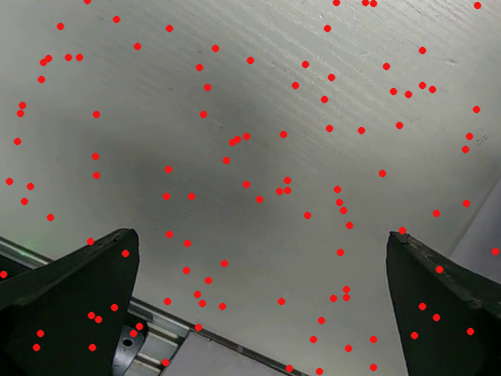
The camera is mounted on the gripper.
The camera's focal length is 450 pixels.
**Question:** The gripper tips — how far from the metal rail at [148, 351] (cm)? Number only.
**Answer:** 21.2

